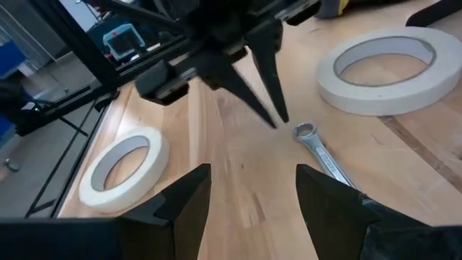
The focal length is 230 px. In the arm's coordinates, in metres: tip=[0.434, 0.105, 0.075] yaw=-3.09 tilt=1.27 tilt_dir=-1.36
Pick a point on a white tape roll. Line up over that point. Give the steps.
White tape roll: at (110, 201)
Going straight down, the gripper lands at: (301, 241)
Error right in the image ≈ -0.178 m
Error up in the image ≈ 0.065 m
Image right, in the arm's axes = (cos(yaw), sin(yaw)) = (cos(-3.09), sin(-3.09)) = (-0.999, -0.052)
Image up, in the arm's axes = (-sin(yaw), cos(yaw)) = (0.052, -0.999)
Move = error right · image right + error up · image up = -0.178 · (-0.999, -0.052) + 0.065 · (0.052, -0.999) = (0.181, -0.056) m
New position = tip + move = (0.434, 0.105) + (0.181, -0.056) = (0.615, 0.049) m
Length of the move = √(0.181² + (-0.056)²) = 0.189 m
Lined up already (within 0.02 m)? 0.189 ≥ 0.02, so no
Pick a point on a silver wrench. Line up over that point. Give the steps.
Silver wrench: at (305, 131)
Going straight down, the gripper lands at: (301, 241)
Error right in the image ≈ 0.027 m
Error up in the image ≈ 0.096 m
Image right, in the arm's axes = (cos(yaw), sin(yaw)) = (cos(-3.09), sin(-3.09)) = (-0.999, -0.052)
Image up, in the arm's axes = (-sin(yaw), cos(yaw)) = (0.052, -0.999)
Move = error right · image right + error up · image up = 0.027 · (-0.999, -0.052) + 0.096 · (0.052, -0.999) = (-0.022, -0.097) m
New position = tip + move = (0.434, 0.105) + (-0.022, -0.097) = (0.412, 0.008) m
Length of the move = √((-0.022)² + (-0.097)²) = 0.099 m
Lined up already (within 0.02 m)? 0.099 ≥ 0.02, so no
